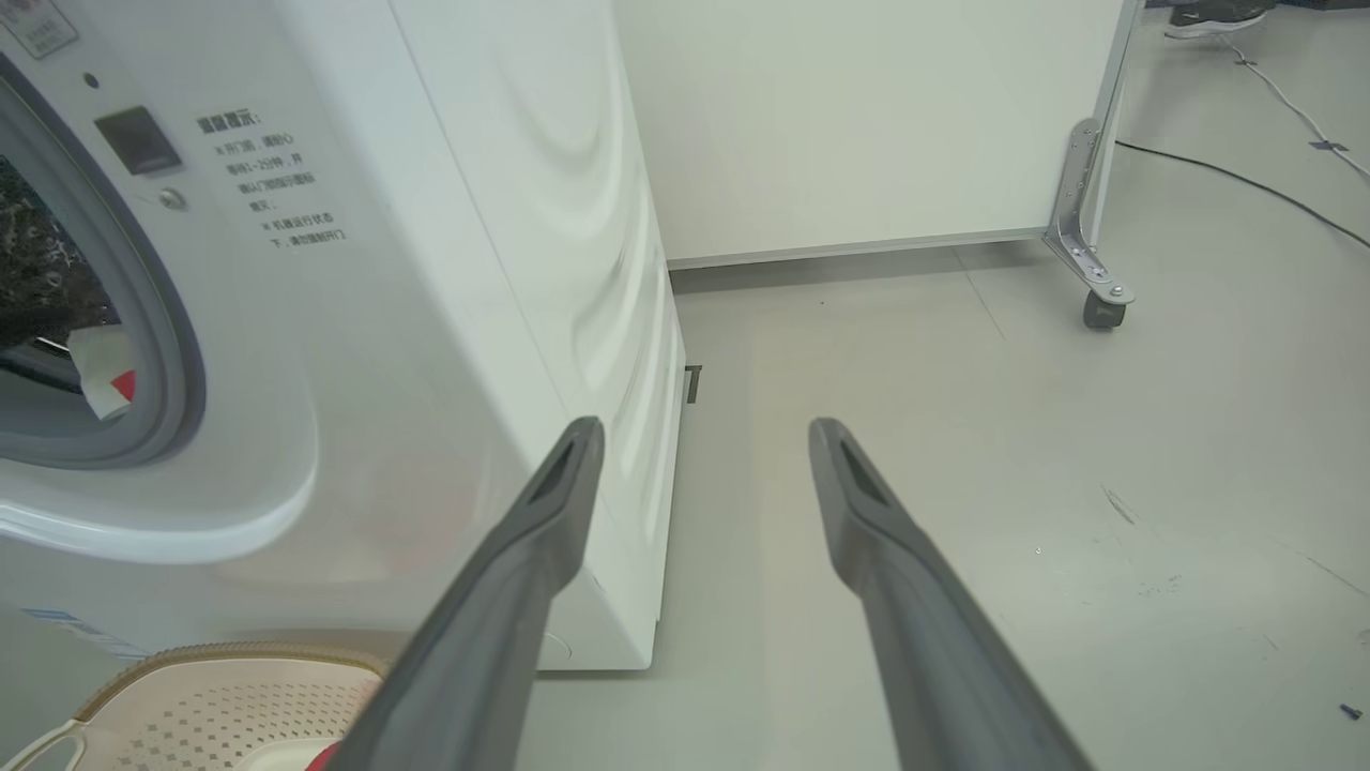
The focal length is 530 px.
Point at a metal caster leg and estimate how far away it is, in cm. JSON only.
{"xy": [1110, 296], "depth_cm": 69.8}
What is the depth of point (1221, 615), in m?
0.439
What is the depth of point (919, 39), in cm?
67.2
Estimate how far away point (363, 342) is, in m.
0.224
